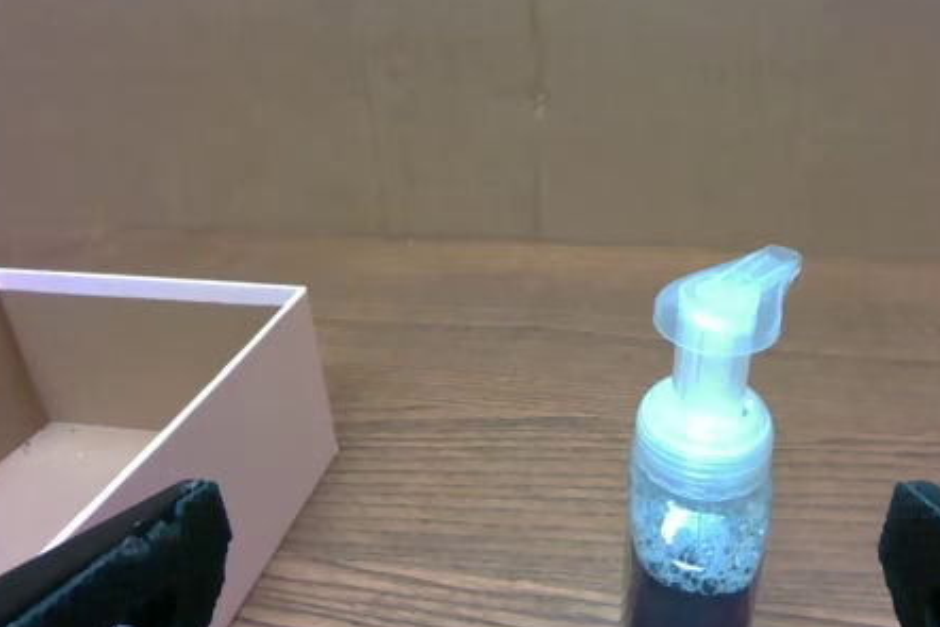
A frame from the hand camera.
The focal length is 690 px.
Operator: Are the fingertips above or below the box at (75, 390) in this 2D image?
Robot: below
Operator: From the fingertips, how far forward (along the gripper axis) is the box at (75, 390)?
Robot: 0.257 m
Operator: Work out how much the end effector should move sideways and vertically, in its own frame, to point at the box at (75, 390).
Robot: 0.273 m left; 0.156 m down
